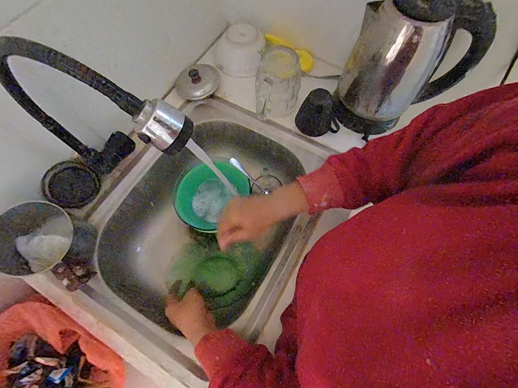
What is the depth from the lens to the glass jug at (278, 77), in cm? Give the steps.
Opposite edges: (280, 45), (273, 118)
Actual size across the line of sight ≈ 15.5 cm
Size in the image = √((280 − 273)² + (118 − 45)²) = 73 px
Focal length ≈ 240 px
Depth = focal length × actual size / size in the image = 240 × 15.5 / 73 = 51.0 cm
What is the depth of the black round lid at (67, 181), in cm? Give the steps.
Opposite edges: (40, 184), (100, 184)
Actual size across the line of sight ≈ 11.1 cm
Size in the image = 100 − 40 = 60 px
Depth = focal length × actual size / size in the image = 240 × 11.1 / 60 = 44.4 cm
